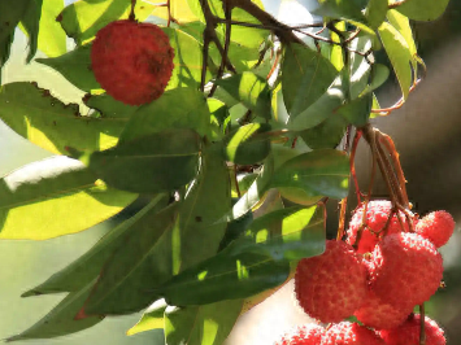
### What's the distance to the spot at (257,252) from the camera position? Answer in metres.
Approximately 0.504 metres.

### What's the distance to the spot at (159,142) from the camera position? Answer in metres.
Approximately 0.524 metres.

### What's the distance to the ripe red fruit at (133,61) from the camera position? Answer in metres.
Approximately 0.529 metres.

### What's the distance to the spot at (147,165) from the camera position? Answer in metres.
Approximately 0.522 metres.

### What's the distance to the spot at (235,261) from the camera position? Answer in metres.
Approximately 0.503 metres.

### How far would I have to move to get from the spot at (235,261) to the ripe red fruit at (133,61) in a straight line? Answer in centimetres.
Best guess: 8.5 centimetres.

